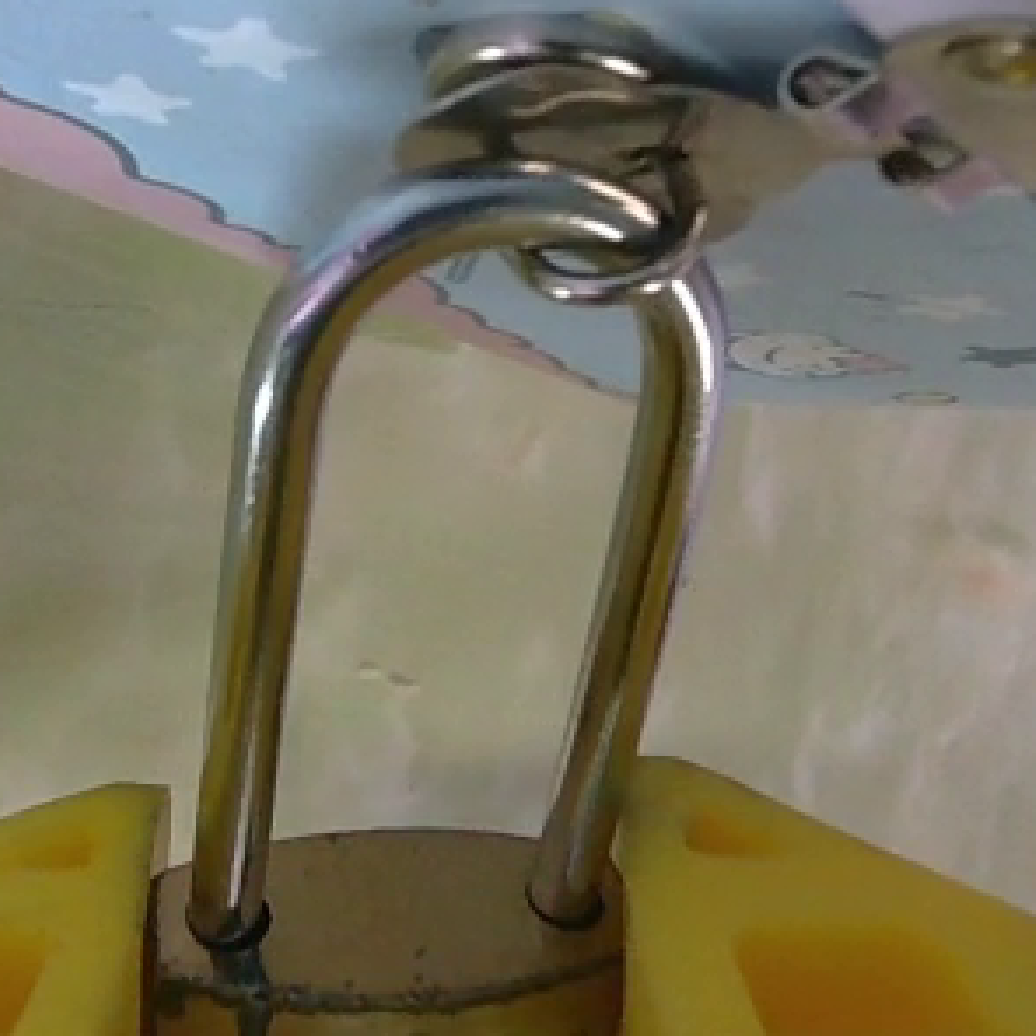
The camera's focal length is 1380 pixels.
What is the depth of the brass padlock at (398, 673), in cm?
7.7
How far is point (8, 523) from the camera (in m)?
0.117
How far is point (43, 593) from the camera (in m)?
0.121
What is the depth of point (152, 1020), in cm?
7.6
